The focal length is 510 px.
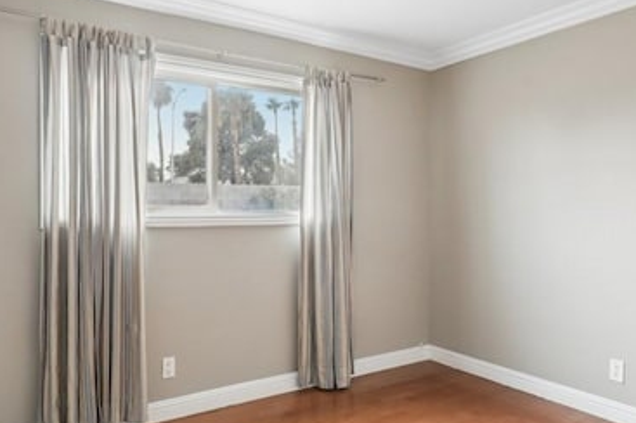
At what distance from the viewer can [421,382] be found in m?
3.87

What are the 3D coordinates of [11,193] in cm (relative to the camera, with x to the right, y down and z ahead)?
(-160, -10, 270)

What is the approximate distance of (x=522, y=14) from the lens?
11.3 ft

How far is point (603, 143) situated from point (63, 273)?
3283 mm

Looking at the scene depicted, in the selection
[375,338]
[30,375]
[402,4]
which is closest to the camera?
[30,375]

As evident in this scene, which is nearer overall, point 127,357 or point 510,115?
point 127,357

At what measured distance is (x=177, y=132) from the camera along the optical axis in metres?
3.32

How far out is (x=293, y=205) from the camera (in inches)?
149

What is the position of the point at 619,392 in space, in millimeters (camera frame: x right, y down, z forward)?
(1840, 1103, 3101)

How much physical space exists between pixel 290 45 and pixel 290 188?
1.02 m

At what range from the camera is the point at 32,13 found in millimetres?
2739

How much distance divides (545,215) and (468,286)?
88cm

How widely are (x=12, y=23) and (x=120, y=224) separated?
3.88ft

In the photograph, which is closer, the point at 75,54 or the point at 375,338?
the point at 75,54

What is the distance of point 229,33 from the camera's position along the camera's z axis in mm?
3401

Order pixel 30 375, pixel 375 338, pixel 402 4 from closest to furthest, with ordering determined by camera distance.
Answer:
1. pixel 30 375
2. pixel 402 4
3. pixel 375 338

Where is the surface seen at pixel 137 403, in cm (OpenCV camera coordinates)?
(-103, 109, 295)

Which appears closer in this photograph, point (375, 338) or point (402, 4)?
point (402, 4)

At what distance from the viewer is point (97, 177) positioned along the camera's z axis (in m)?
2.84

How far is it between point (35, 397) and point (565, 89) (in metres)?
3.71

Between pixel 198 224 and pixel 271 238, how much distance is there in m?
0.55

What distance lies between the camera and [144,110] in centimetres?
304

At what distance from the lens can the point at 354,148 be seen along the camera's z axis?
4028 mm
